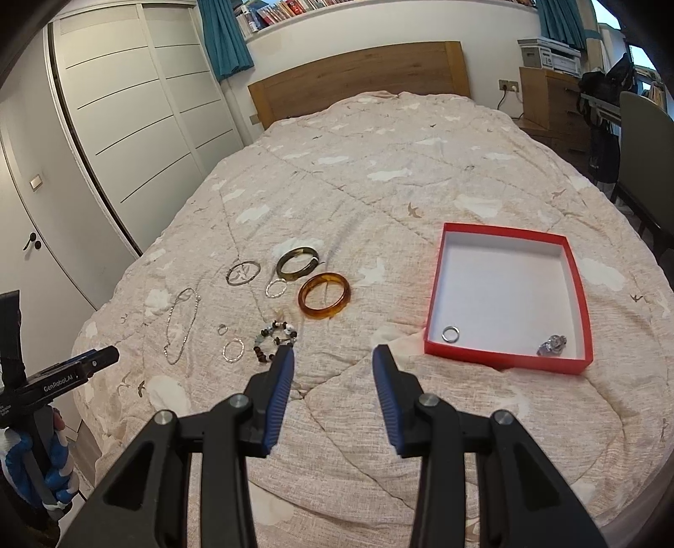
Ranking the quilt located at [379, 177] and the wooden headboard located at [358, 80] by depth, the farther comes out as the wooden headboard.
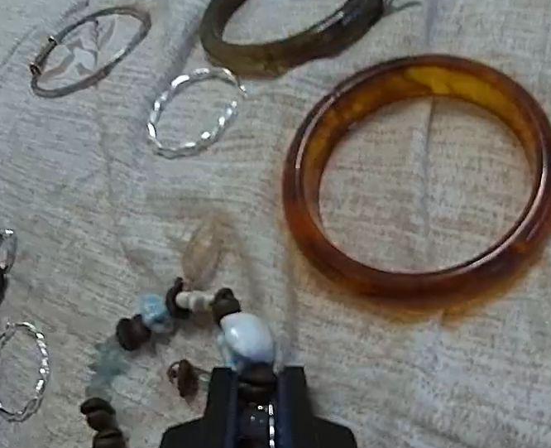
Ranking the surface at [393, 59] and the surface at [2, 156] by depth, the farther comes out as the surface at [2, 156].
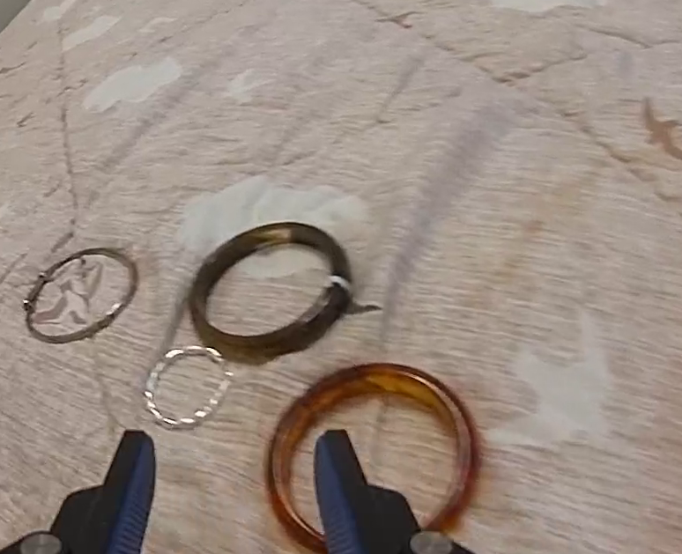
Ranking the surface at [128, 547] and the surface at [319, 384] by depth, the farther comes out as the surface at [319, 384].
